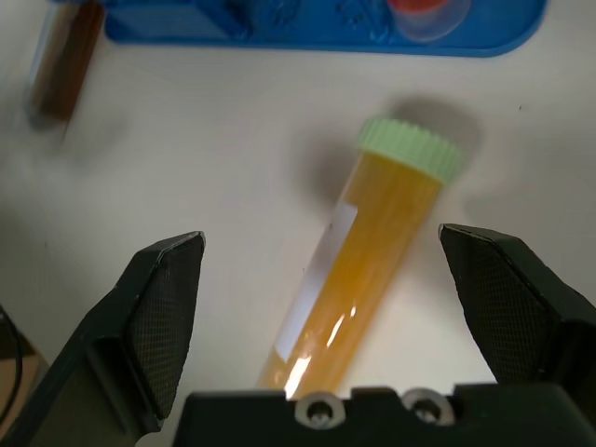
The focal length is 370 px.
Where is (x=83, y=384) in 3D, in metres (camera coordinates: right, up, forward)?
(-0.033, -0.025, 0.057)

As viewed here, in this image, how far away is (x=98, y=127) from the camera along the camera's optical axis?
0.238 m

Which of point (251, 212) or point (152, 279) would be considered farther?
point (251, 212)

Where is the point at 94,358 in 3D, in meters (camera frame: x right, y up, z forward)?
(-0.032, -0.022, 0.060)

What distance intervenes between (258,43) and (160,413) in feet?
0.548

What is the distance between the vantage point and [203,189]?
0.620 feet

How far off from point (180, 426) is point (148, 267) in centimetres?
3.3

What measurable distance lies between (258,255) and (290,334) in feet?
0.151

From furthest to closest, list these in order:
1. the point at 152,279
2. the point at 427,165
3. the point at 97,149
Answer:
the point at 97,149, the point at 427,165, the point at 152,279

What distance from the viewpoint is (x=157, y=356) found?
71 millimetres

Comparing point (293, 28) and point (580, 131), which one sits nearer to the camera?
point (580, 131)

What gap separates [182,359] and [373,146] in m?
0.085

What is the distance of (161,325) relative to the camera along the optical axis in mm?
74

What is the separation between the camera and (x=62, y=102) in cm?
24.6

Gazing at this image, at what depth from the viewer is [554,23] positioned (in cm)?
12.2

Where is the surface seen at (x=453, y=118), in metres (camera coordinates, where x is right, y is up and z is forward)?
(0.059, 0.038, 0.134)

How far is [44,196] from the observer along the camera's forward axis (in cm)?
25.9

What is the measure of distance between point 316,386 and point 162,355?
0.240ft

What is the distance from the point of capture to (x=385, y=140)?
0.119m

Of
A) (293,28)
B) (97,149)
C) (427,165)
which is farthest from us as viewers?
(97,149)

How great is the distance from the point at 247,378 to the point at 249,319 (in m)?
0.026

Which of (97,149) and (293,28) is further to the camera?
(97,149)

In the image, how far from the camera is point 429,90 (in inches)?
5.47
